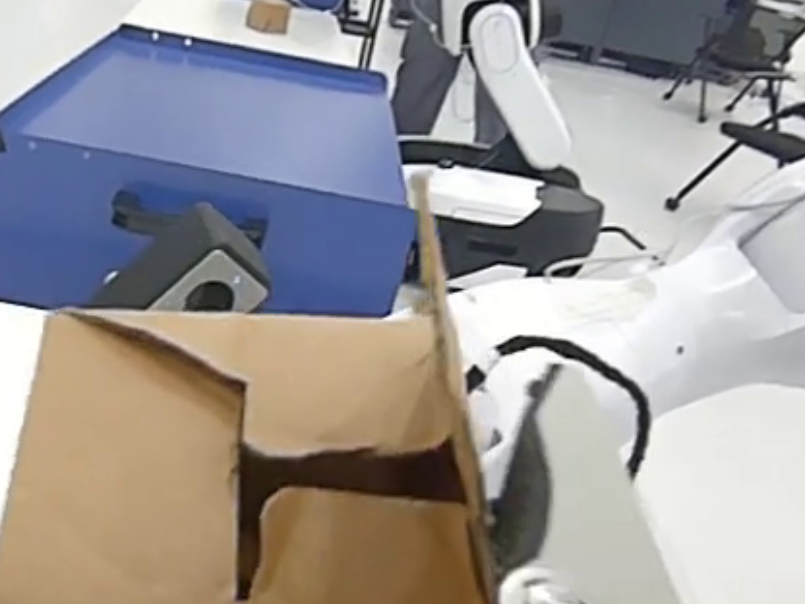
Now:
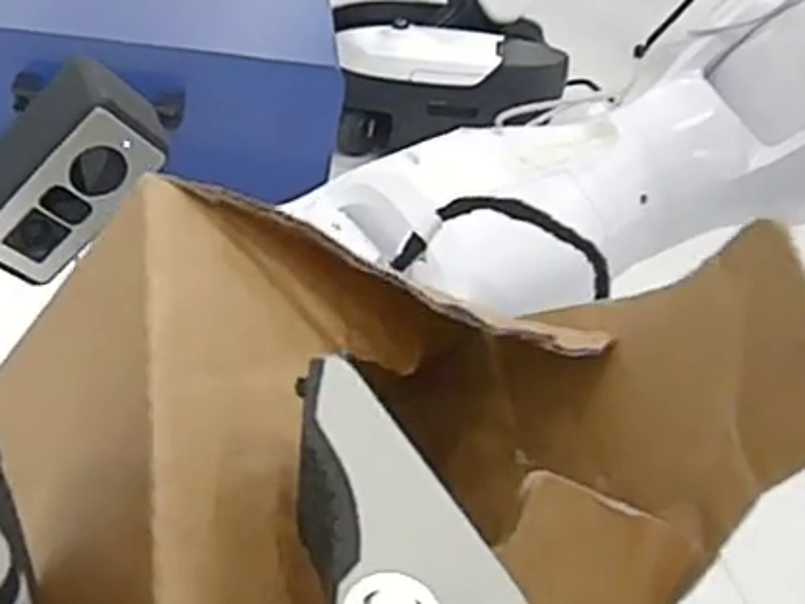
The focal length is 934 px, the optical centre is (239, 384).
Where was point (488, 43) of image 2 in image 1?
[528, 187]
